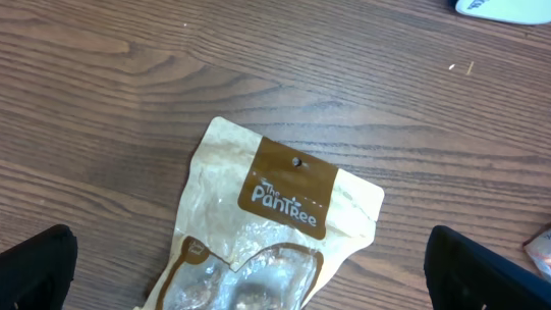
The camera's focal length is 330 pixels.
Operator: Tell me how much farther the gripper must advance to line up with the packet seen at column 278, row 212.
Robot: 14.1 cm in the pointing direction.
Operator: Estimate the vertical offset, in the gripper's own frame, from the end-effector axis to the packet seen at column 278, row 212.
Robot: Move 10.8 cm down.
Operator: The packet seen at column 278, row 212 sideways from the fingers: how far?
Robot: 2.6 cm right.
